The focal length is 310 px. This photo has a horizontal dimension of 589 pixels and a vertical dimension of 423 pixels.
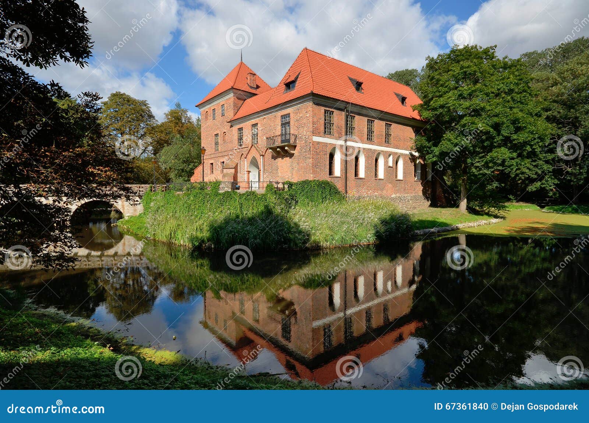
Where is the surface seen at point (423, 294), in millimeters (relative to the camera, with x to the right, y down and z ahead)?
(3796, 2453, 9195)

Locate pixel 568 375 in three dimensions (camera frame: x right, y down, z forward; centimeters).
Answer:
(426, 255, 486)

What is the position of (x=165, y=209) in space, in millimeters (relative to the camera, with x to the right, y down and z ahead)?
(-8643, -160, 20875)

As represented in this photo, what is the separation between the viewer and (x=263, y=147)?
26.5m

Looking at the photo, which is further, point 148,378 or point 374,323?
point 374,323

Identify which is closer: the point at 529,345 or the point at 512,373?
the point at 512,373

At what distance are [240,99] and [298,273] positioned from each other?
2491cm

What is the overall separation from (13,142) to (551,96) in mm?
41085

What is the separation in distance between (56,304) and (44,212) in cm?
514

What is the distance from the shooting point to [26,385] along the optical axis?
3.63m

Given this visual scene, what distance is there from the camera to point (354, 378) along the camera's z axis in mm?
4984

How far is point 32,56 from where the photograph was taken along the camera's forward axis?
4.44 meters

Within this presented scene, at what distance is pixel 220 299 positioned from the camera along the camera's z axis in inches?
362

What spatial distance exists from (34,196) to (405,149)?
96.6 feet

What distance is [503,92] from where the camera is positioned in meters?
24.0

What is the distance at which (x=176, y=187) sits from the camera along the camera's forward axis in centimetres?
2478

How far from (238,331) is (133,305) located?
3.65 meters

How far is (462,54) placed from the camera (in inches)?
989

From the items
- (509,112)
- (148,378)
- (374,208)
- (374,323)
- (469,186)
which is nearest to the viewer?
(148,378)

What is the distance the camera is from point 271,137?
2453 cm

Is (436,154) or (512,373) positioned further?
(436,154)

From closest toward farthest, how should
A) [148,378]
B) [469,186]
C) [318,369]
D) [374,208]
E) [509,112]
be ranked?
[148,378] → [318,369] → [374,208] → [509,112] → [469,186]

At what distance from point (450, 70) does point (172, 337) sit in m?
28.2
